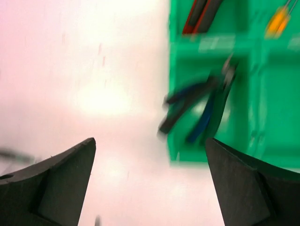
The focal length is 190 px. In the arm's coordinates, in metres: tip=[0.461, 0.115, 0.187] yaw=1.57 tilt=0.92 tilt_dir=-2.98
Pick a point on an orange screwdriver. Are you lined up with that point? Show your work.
Orange screwdriver: at (278, 21)
Going straight down, the gripper lands at: (166, 136)
Offset right in the image ≈ 0.180 m
Offset up in the image ≈ 0.183 m
Image right, in the arm's axes = (cos(yaw), sin(yaw)) = (cos(1.57), sin(1.57)) = (0.001, 1.000)
Image up, in the arm's axes = (-sin(yaw), cos(yaw)) = (-1.000, 0.001)
Move = offset right × image right + offset up × image up = 0.180 × (0.001, 1.000) + 0.183 × (-1.000, 0.001) = (-0.183, 0.180) m
New position = tip + move = (0.461, 0.115) + (-0.183, 0.180) = (0.278, 0.295) m
Distance to move = √((-0.183)² + 0.180²) = 0.257 m
Lined up (within 0.02 m)? 0.257 ≥ 0.02, so no
